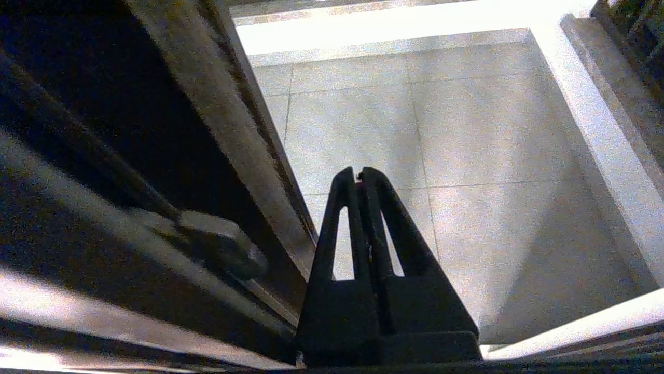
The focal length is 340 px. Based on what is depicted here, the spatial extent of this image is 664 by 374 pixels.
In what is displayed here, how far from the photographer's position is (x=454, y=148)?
4.169 ft

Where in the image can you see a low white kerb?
[607, 135]

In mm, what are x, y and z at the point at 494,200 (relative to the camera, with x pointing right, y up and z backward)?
(562, -37, -1152)

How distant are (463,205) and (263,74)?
1085 millimetres

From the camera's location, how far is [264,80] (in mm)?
1568

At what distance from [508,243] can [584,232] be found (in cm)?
24.8

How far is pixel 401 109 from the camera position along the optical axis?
54.64 inches

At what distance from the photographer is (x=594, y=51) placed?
119.2 centimetres

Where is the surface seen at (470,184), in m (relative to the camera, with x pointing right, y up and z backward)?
(0.495, 0.020, -1.192)

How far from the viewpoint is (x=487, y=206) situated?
114.3 cm

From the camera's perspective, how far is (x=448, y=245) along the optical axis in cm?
110.1

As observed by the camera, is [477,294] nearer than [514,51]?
Yes

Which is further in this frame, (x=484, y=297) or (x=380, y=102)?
(x=380, y=102)

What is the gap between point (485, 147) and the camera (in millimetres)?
1253

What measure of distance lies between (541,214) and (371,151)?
2.065 feet

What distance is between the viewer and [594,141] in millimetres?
1186

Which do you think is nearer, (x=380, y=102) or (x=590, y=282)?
(x=590, y=282)

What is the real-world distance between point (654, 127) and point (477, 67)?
652mm
